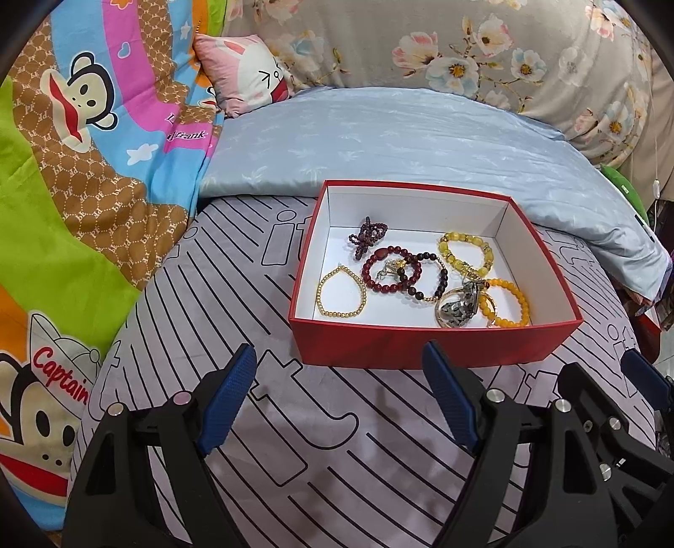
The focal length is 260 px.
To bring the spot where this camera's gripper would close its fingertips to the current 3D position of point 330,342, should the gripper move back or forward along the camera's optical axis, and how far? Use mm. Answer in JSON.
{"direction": "forward", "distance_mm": 33}

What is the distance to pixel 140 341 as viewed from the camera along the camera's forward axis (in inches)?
8.00

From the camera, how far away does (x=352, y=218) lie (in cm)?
30.4

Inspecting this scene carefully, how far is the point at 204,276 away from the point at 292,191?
0.17 metres

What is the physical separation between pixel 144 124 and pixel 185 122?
0.13m

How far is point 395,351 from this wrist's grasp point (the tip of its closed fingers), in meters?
0.06

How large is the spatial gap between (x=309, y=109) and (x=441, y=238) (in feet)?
1.96

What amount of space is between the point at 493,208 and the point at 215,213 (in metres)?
0.38

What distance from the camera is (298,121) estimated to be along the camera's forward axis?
1.796 feet

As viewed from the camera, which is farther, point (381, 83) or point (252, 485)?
point (381, 83)

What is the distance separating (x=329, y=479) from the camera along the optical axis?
136mm

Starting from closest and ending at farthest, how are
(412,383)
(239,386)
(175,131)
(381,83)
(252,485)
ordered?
(239,386)
(252,485)
(412,383)
(175,131)
(381,83)

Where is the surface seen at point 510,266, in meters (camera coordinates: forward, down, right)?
(0.259, -0.009, 0.207)

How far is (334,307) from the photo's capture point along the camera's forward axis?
23.4cm

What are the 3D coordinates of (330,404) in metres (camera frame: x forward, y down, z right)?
(0.175, 0.097, -0.005)

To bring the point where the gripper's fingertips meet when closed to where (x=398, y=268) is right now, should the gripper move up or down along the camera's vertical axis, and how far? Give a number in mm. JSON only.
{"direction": "up", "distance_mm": 40}

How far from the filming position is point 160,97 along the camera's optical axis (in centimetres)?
39.5

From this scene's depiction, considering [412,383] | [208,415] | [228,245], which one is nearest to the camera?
[208,415]

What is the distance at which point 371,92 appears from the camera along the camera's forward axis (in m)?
0.78

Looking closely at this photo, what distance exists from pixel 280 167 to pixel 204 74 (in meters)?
0.63

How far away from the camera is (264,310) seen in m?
0.23

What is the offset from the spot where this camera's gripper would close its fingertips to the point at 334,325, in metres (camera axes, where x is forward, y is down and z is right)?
(0.017, -0.005, -0.001)

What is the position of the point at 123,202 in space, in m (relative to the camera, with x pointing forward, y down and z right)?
(0.273, -0.105, -0.313)

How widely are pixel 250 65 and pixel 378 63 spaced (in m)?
0.49

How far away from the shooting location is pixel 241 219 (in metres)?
0.34

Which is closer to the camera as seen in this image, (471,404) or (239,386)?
(471,404)

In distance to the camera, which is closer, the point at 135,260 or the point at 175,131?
the point at 135,260
